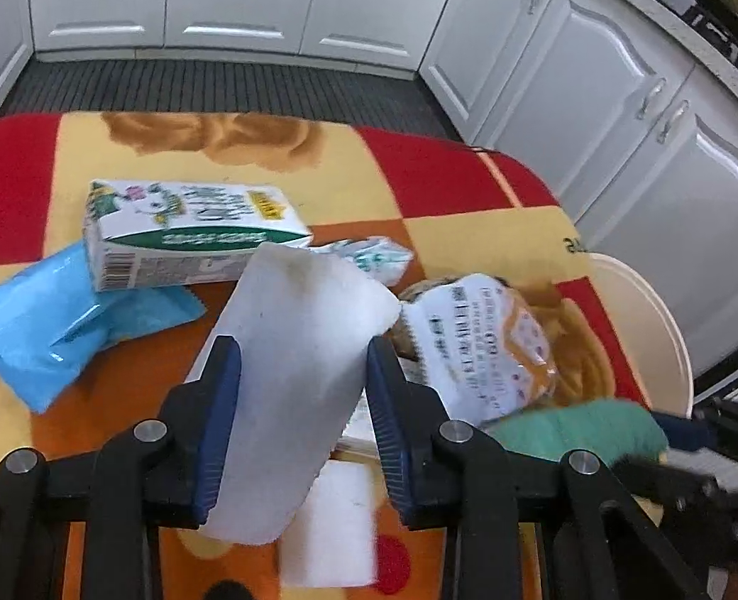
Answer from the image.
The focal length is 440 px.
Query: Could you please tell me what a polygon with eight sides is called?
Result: An octagon
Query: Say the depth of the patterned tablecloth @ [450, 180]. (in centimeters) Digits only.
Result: 37.7
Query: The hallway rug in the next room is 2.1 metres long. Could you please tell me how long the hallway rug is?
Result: 2.1 metres
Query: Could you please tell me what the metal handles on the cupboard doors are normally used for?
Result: Pulling the doors open
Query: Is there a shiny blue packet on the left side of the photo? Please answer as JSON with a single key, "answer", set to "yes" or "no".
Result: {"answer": "yes"}
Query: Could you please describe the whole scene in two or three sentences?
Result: A dark gripper holds a white, sponge-like block above a surface covered with a colourful patterned cloth. Around it lie a small carton, a shiny blue packet, a printed white packet, a second white block and a soft green item. White cupboards and a dark ribbed floor covering are visible in the background.
